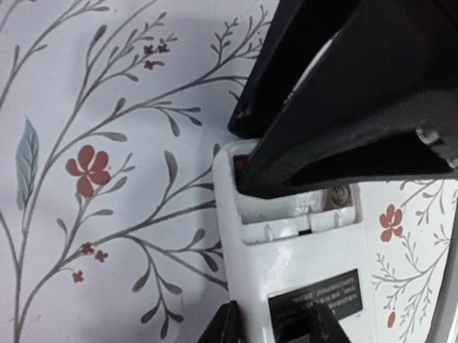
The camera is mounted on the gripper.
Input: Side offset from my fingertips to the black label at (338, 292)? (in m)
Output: 0.022 m to the right
